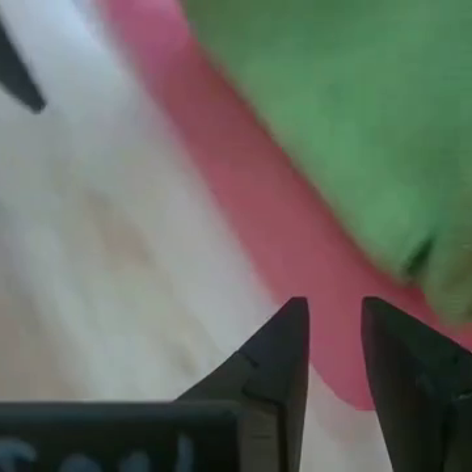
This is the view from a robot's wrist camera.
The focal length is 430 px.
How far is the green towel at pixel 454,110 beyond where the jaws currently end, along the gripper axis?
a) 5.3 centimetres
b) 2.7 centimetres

a)

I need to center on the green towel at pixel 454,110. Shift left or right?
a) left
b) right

b)

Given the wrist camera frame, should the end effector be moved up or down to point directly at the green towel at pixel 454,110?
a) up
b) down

a)

